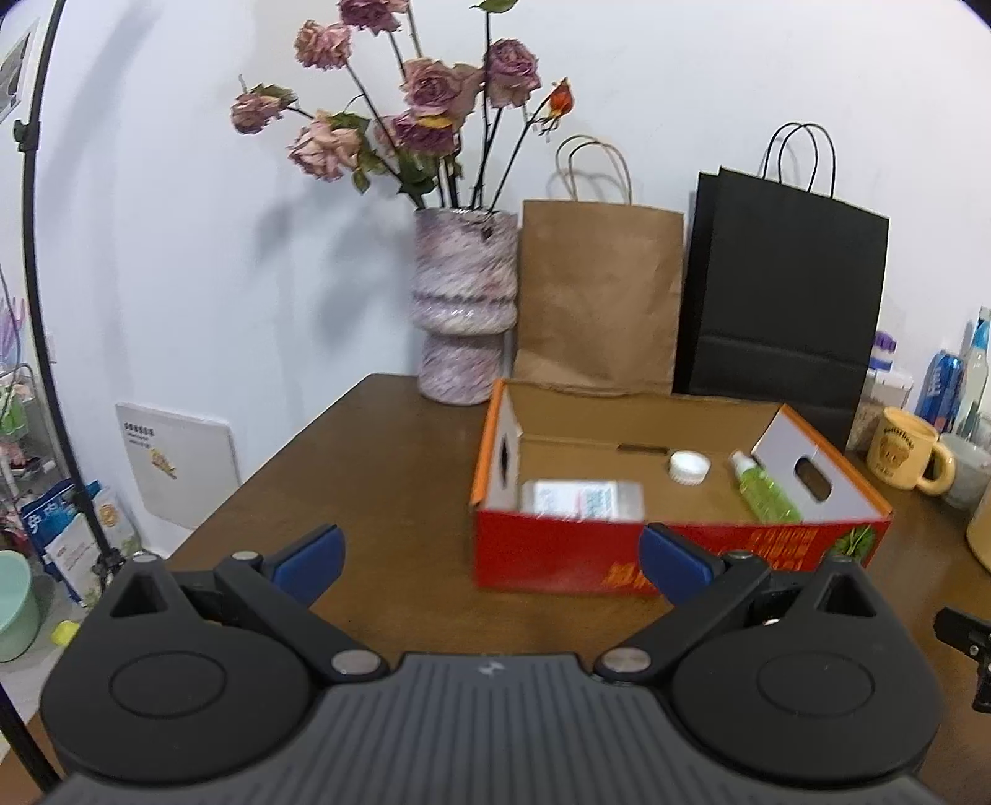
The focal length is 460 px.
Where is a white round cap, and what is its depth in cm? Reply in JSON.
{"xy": [688, 466], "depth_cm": 42.3}
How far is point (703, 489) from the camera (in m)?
0.415
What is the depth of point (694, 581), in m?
0.101
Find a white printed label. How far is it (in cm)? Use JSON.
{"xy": [580, 500], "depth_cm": 29.5}
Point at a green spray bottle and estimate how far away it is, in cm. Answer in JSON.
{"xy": [765, 496], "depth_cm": 35.8}
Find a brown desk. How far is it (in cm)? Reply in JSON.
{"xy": [372, 496], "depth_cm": 38.4}
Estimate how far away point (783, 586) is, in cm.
8.1
